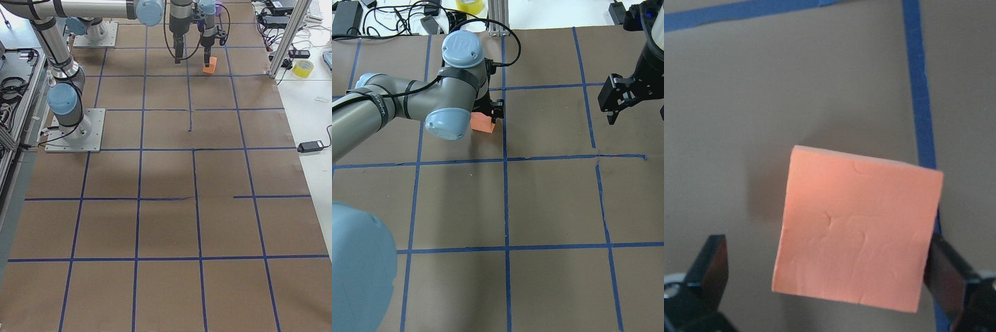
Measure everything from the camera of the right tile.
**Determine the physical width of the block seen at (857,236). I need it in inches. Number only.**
2.4

